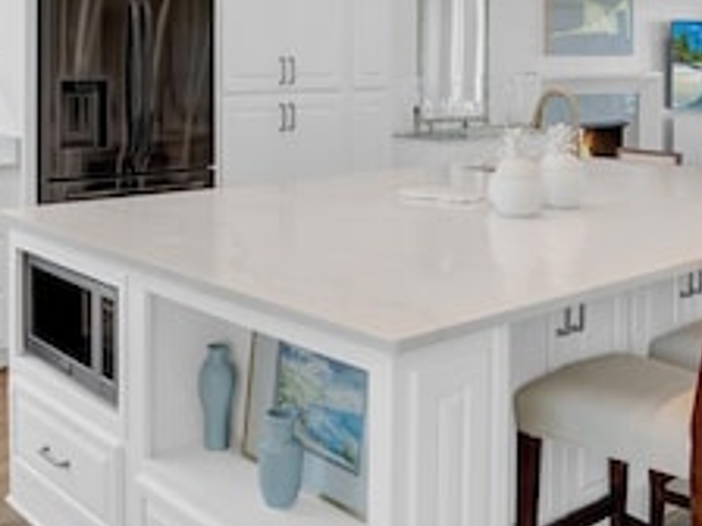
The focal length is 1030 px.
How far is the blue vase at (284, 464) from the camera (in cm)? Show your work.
Edge pixels: (281, 408), (281, 510)
Real size ≈ 21.9 cm
Size in pixels = 510 − 408 = 102 px
Depth = focal length × real size / size in pixels = 1030 × 21.9 / 102 = 221.1 cm
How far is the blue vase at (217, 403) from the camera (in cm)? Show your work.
Edge pixels: (220, 341), (213, 451)
Real size ≈ 26.5 cm
Size in pixels = √((220 − 213)² + (451 − 341)²) = 110 px
Depth = focal length × real size / size in pixels = 1030 × 26.5 / 110 = 248.1 cm
